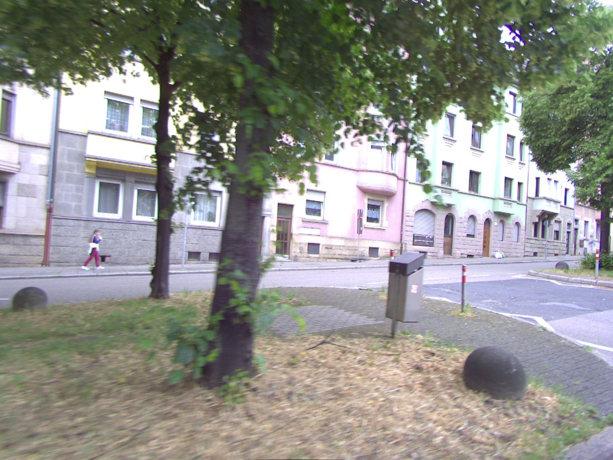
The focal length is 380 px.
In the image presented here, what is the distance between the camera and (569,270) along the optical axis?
14676 millimetres

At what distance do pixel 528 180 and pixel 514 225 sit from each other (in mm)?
4076

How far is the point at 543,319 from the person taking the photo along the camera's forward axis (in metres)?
6.42

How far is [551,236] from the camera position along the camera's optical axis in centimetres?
3445

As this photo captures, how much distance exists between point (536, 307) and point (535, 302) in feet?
2.21

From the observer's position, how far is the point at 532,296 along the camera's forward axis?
28.7 feet

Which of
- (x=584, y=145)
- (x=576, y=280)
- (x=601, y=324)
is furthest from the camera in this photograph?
(x=584, y=145)

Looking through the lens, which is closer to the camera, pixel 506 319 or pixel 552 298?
pixel 506 319

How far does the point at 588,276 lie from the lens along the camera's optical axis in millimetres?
12091

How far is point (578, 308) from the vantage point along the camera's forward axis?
293 inches

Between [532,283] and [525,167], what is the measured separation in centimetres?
2430

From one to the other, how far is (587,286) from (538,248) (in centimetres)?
2555

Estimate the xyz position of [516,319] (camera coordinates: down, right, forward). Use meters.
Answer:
(1.48, 3.91, 6.39)

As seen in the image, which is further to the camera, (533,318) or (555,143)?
(555,143)

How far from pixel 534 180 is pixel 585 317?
97.9 ft

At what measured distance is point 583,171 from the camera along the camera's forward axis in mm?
14594

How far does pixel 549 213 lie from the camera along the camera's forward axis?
107 feet

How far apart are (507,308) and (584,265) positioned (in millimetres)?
11609

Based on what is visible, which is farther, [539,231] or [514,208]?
[539,231]

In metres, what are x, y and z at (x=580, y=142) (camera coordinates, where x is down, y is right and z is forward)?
(-3.50, 12.08, 15.33)

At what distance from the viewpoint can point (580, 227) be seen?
37483 millimetres

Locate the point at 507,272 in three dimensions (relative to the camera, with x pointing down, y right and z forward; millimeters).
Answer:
(1596, 8525, 14508)

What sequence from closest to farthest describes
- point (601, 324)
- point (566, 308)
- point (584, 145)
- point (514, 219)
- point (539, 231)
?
point (601, 324) → point (566, 308) → point (584, 145) → point (514, 219) → point (539, 231)
